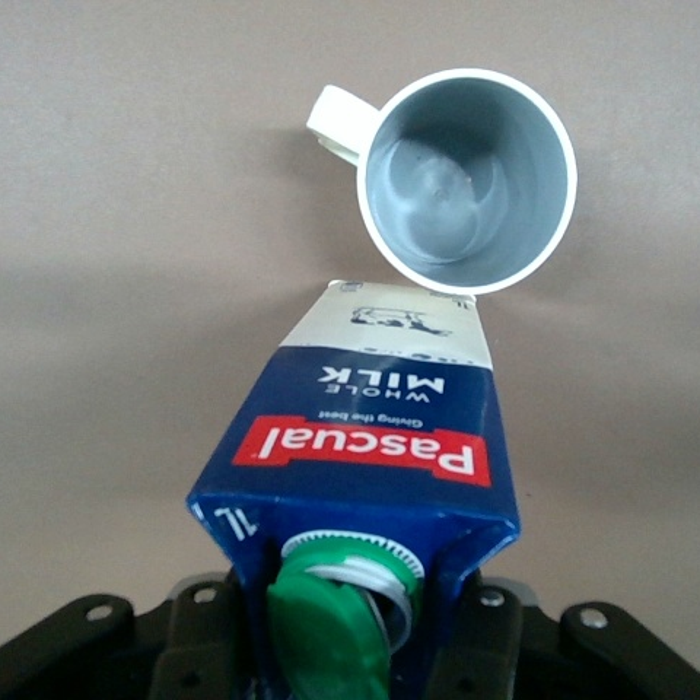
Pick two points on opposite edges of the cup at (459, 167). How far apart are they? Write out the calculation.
True span ≈ 8.1 cm
Edges: (411, 84), (523, 277)
Apparent span = √((523 - 411)² + (277 - 84)²) = 223 px
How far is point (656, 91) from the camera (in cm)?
28.9
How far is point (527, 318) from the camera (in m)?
0.315
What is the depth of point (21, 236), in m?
0.300
